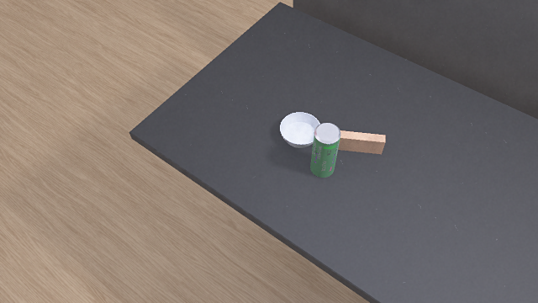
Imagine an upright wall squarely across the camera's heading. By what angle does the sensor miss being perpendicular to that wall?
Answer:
35 deg
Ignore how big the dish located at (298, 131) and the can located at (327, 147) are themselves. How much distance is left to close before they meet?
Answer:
28 millimeters
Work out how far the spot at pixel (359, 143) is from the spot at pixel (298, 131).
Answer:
144 millimeters
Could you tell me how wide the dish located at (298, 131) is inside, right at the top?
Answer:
91 millimeters
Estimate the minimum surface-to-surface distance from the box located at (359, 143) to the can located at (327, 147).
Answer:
30 millimeters
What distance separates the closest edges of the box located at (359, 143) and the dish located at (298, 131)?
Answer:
20 millimeters
